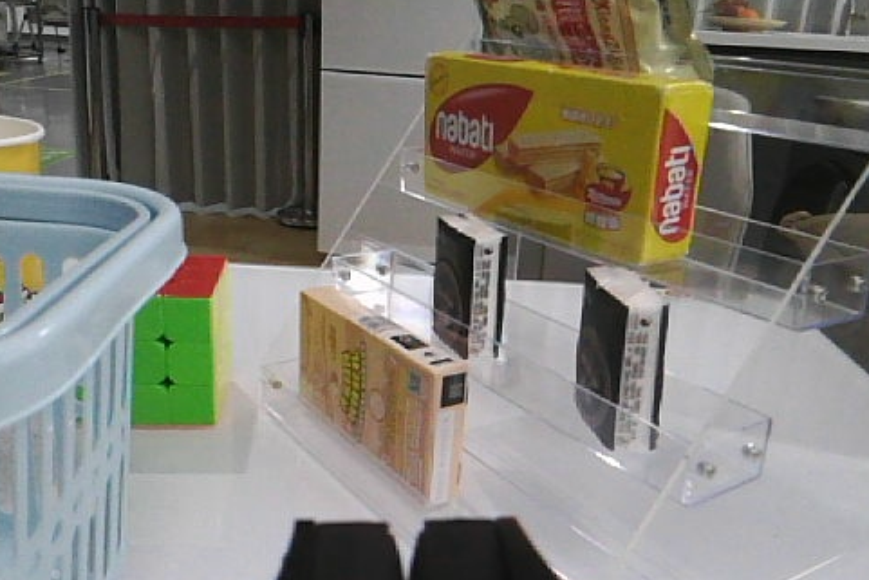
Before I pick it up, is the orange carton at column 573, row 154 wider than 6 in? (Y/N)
N
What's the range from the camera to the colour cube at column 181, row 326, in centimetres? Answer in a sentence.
The colour cube at column 181, row 326 sits 55.4 cm from the camera.
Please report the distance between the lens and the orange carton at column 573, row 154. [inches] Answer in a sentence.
The depth of the orange carton at column 573, row 154 is 19.0 in.
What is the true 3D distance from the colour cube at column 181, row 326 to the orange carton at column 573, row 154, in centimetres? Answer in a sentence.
The colour cube at column 181, row 326 and the orange carton at column 573, row 154 sit about 25.7 cm from each other.
